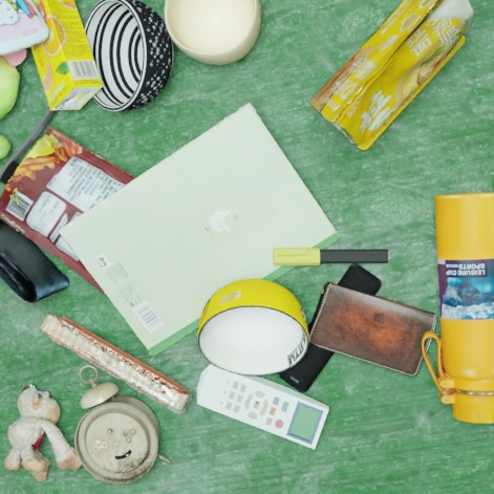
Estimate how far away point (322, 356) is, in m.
1.035
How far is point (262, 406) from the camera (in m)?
1.046
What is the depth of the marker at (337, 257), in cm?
103.3
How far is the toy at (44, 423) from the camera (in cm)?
109.5
